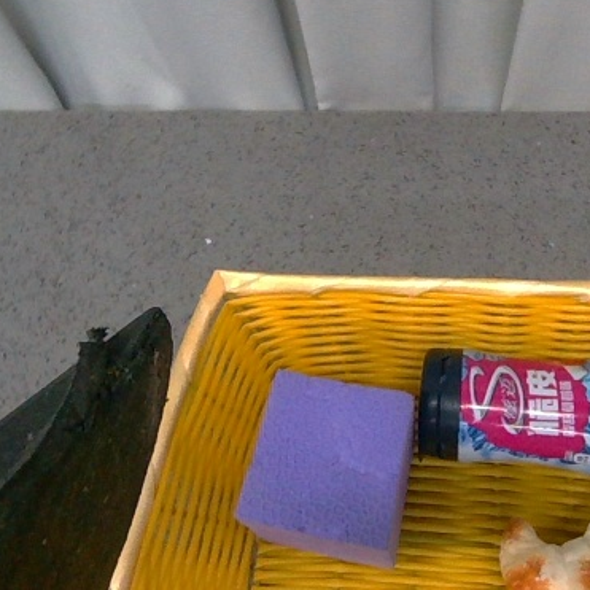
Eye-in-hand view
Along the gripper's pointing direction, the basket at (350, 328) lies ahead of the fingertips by 0.16 meters.
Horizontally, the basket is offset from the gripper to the left.
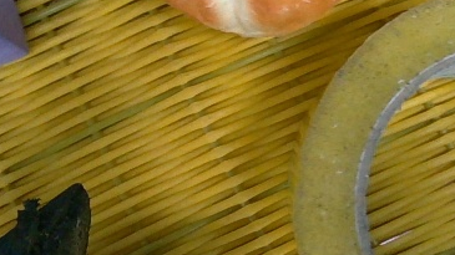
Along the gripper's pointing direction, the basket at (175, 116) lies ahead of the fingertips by 0.07 meters.
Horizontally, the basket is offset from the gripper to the left.
